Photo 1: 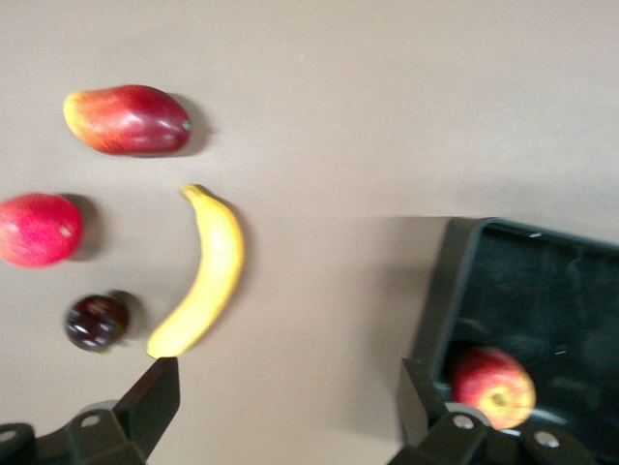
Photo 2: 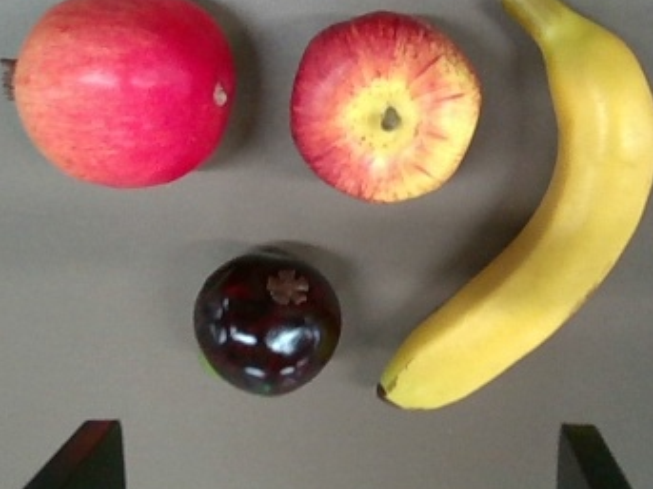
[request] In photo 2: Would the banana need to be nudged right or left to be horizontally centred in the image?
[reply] left
